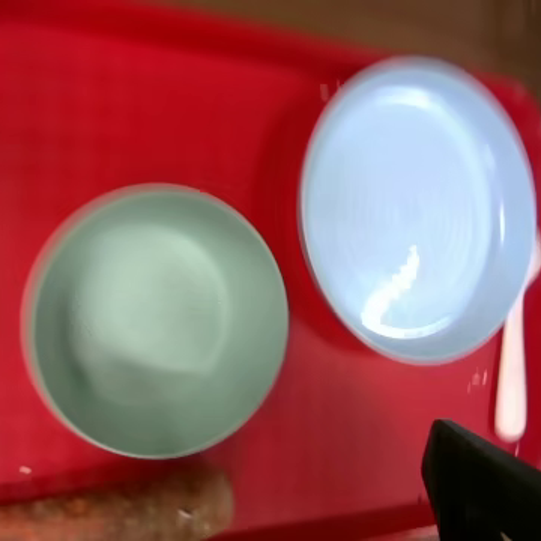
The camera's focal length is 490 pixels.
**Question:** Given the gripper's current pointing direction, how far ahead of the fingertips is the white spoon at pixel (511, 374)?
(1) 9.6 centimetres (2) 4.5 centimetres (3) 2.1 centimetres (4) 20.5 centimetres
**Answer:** 4

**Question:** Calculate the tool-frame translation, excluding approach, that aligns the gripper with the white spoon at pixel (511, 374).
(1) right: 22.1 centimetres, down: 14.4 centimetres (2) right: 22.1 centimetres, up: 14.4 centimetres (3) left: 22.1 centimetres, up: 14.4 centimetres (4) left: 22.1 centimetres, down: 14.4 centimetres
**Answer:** 1

